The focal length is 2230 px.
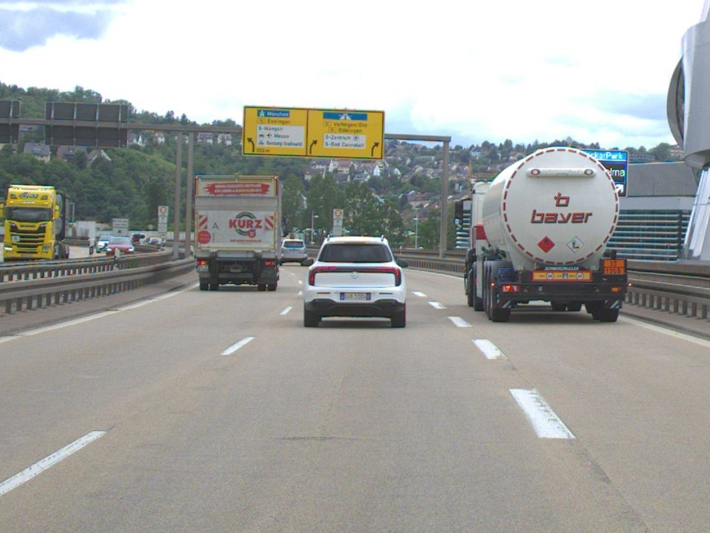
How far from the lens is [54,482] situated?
1422cm

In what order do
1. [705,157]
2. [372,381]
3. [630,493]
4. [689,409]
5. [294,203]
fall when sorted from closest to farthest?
[630,493] < [689,409] < [372,381] < [294,203] < [705,157]

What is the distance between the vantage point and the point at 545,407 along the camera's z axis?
20893 mm

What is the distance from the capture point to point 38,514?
1254 cm

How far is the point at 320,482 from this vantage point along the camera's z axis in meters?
14.4

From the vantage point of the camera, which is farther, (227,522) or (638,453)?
(638,453)

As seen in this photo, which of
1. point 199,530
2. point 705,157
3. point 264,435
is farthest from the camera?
point 705,157

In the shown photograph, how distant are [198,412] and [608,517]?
25.6ft

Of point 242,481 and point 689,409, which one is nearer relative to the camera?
point 242,481

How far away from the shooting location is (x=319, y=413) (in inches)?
788

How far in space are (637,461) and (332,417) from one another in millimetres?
4215

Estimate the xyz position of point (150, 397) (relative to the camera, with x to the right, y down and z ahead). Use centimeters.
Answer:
(-196, 125, 2153)

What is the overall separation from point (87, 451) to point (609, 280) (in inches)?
1032

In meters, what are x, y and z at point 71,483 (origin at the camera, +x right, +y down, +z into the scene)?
(-1.78, 1.35, 14.03)

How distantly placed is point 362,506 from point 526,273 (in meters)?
29.5

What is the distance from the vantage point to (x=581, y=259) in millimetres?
41725

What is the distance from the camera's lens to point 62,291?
46125mm

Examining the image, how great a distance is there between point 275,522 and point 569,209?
29883 millimetres

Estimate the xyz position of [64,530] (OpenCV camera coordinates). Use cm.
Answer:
(-154, 139, 1184)

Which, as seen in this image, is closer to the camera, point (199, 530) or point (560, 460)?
point (199, 530)

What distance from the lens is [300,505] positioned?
42.9 feet

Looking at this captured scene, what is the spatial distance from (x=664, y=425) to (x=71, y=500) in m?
7.15

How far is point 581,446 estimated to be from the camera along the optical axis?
17.0 metres
